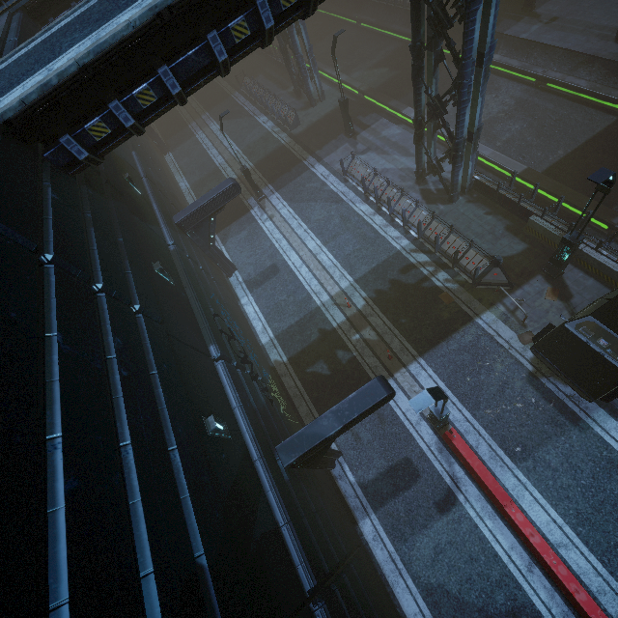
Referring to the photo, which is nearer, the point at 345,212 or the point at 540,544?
the point at 540,544

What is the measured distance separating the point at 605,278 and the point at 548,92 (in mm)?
14240

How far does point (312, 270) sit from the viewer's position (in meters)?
17.1

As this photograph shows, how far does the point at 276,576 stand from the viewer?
5523 mm

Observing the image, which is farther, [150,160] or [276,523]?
[150,160]

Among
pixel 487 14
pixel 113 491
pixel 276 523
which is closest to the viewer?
pixel 113 491

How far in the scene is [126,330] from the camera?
5.73 meters

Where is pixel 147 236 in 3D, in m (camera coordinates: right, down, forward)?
(-5.67, -2.55, 10.83)

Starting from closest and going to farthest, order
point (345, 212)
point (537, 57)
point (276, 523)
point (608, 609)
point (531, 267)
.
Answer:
point (276, 523) < point (608, 609) < point (531, 267) < point (345, 212) < point (537, 57)

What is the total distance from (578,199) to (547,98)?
29.0ft

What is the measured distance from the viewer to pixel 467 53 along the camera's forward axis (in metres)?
10.4

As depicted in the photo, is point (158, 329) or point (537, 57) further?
point (537, 57)

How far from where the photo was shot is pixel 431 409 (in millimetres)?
9914

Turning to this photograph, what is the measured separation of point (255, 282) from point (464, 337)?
11.3m

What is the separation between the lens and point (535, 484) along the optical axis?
10.2 meters

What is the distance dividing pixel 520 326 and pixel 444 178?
30.5 feet

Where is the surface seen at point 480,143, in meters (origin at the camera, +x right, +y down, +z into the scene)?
(9.92, -9.59, 17.89)

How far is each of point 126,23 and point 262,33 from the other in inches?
128

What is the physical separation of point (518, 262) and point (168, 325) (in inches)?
565

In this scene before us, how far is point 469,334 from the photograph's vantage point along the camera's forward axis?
13.0 m

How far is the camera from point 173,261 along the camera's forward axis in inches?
461

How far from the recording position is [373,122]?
2128cm

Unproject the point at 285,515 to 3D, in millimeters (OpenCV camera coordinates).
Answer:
(-524, 4566, 6844)
